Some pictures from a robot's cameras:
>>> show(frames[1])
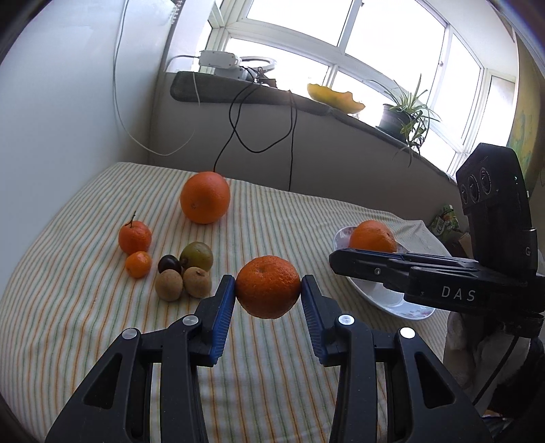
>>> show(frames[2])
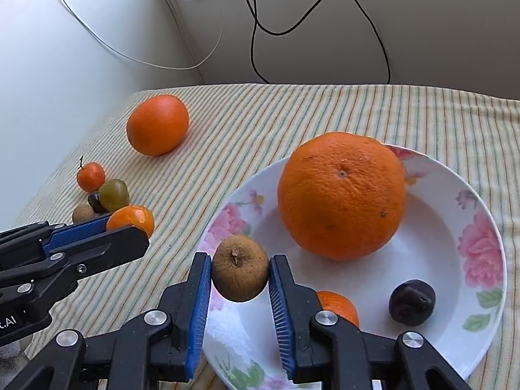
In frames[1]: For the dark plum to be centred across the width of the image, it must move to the right.
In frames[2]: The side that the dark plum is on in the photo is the right.
